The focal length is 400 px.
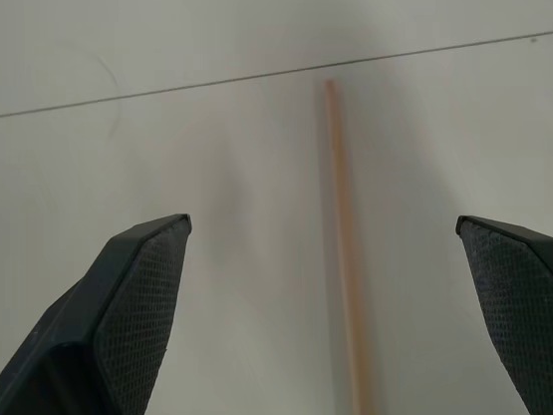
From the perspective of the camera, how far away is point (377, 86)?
180mm

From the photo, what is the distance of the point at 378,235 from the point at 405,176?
0.096 feet

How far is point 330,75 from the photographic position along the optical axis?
0.600 ft

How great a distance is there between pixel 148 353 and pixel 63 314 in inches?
0.78

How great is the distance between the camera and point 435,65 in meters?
0.181

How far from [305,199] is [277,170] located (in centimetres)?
1.8

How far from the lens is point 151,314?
7.7cm

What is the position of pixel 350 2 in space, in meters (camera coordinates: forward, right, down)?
(0.194, 0.037, -0.103)

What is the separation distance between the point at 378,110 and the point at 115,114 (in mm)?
121

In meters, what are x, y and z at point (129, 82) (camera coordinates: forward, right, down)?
(0.188, -0.070, -0.060)

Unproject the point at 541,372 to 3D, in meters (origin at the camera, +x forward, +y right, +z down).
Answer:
(0.069, 0.048, 0.030)

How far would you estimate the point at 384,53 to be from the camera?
185mm

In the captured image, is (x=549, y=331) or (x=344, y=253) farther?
(x=344, y=253)

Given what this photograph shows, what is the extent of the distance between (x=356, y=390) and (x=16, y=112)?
0.630 ft

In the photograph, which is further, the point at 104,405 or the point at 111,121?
the point at 111,121

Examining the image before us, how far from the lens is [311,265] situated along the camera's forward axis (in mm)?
157

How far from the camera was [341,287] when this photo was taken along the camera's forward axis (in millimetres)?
153

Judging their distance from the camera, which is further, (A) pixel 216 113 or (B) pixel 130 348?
(A) pixel 216 113

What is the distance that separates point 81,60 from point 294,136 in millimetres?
112

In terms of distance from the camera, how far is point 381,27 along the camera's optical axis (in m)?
0.189

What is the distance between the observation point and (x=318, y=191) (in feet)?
0.546
